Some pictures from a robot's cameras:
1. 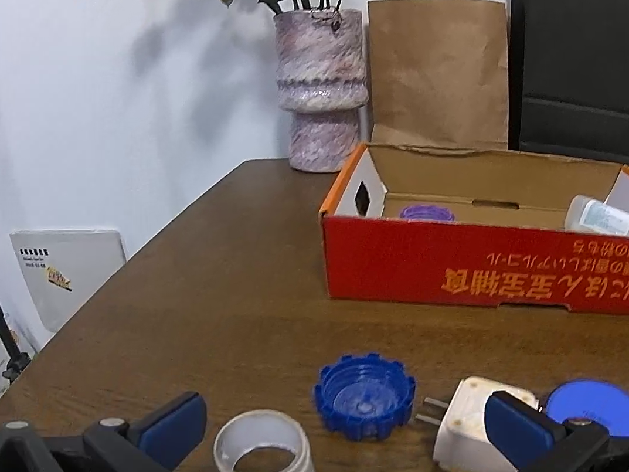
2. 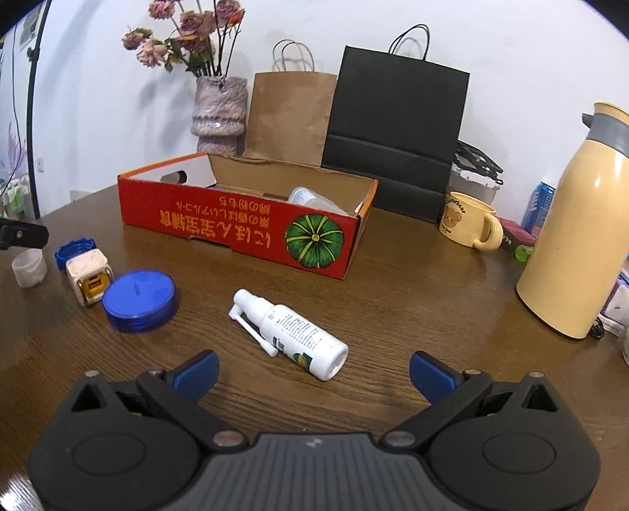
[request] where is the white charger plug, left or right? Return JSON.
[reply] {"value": "left"}
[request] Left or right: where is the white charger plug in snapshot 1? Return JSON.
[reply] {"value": "right"}
